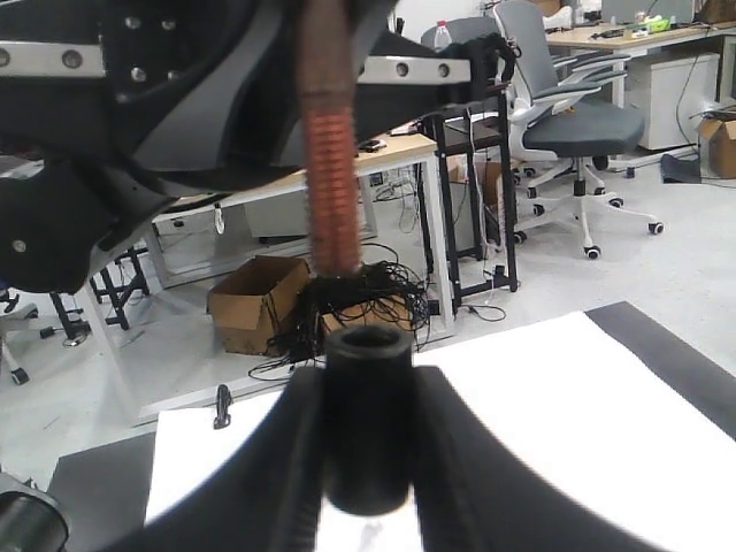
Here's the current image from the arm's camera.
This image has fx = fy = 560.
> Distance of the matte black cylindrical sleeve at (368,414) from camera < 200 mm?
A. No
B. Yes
B
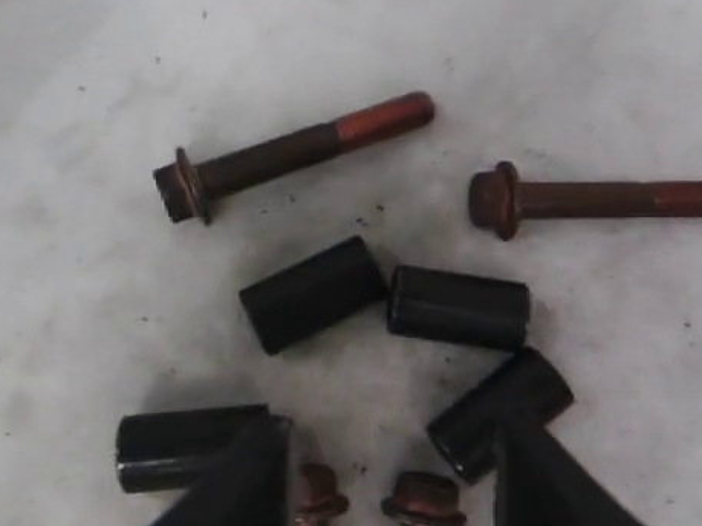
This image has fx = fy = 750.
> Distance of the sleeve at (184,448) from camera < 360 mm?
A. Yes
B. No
A
